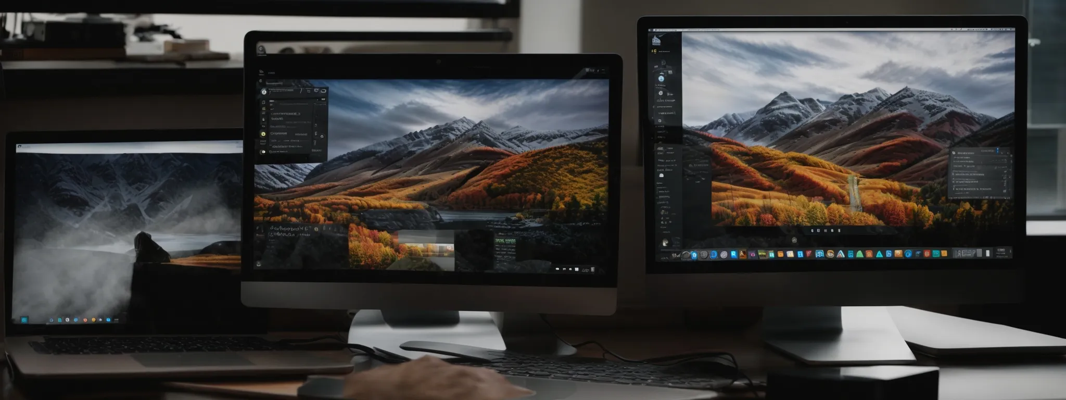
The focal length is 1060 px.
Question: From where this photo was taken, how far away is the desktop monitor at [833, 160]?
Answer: Approximately 1.71 metres

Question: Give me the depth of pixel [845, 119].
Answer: Approximately 1.71 metres

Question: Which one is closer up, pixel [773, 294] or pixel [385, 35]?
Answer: Pixel [773, 294]

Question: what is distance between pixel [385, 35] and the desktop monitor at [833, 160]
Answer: Approximately 0.86 metres

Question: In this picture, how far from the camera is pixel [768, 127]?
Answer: Approximately 1.70 metres

